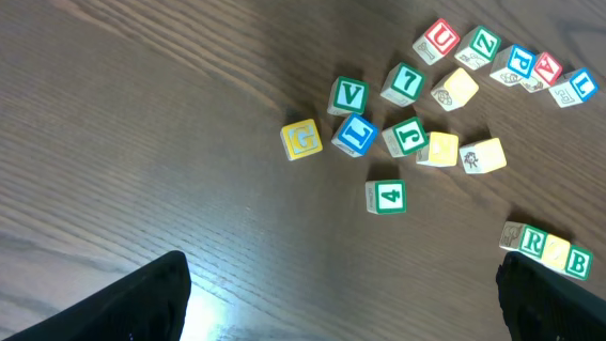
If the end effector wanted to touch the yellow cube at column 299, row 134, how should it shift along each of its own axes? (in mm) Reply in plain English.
In the end effector's own frame, reaching the yellow cube at column 299, row 134 takes a move of 37 millimetres left, 53 millimetres down and 214 millimetres forward.
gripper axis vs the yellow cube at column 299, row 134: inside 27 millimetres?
Nope
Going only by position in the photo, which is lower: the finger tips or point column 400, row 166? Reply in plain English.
The finger tips are lower in the photo.
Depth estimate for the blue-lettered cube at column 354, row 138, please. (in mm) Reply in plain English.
The distance from the camera to the blue-lettered cube at column 354, row 138 is 322 millimetres.
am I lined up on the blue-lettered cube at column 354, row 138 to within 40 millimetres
Nope
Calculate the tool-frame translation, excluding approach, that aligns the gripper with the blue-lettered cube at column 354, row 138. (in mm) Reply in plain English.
The in-plane displacement from the gripper axis to the blue-lettered cube at column 354, row 138 amounts to 12 millimetres right and 61 millimetres down.
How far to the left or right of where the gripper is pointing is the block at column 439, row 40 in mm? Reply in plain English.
The arm's lateral step to align the jaws with the block at column 439, row 40 is 100 millimetres right.
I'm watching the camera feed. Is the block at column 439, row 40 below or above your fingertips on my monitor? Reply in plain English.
In the photo, the block at column 439, row 40 is above the fingertips.
